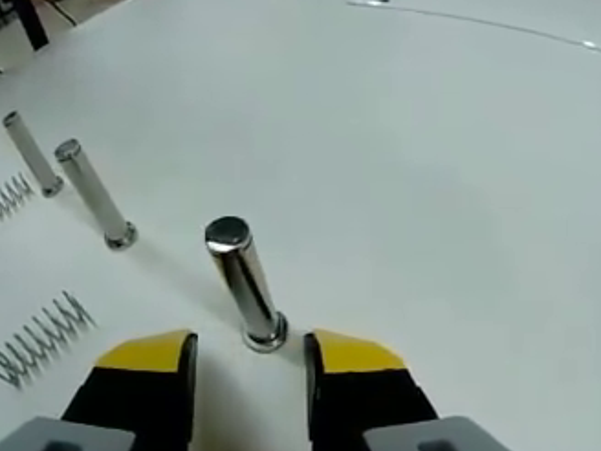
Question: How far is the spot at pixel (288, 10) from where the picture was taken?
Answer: 374 millimeters from the camera.

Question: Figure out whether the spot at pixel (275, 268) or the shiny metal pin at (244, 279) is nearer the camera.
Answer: It looks like the shiny metal pin at (244, 279) is nearer.

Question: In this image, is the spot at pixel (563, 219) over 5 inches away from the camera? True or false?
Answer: True.

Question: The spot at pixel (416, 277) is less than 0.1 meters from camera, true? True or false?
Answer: False.

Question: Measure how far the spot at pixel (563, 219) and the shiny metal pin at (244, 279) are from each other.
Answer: roughly 149 millimeters

